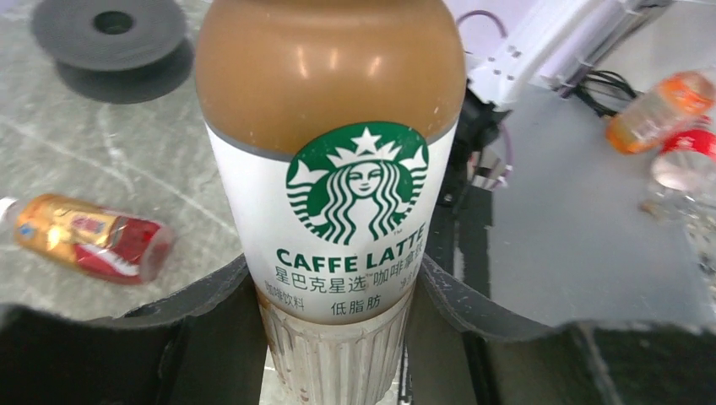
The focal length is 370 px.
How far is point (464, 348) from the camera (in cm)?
6.4
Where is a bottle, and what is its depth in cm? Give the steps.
Position in the image: (672, 105)
Edges: (651, 88), (678, 129)
Size in pixels = √((678 - 651)² + (129 - 88)²) = 49 px
Physical size ≈ 8.5 cm
Depth = focal length × physical size / size in pixels = 370 × 8.5 / 49 = 64.2 cm
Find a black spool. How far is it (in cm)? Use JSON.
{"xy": [117, 45], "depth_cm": 50.9}
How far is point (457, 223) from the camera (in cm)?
55.3
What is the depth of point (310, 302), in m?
0.087
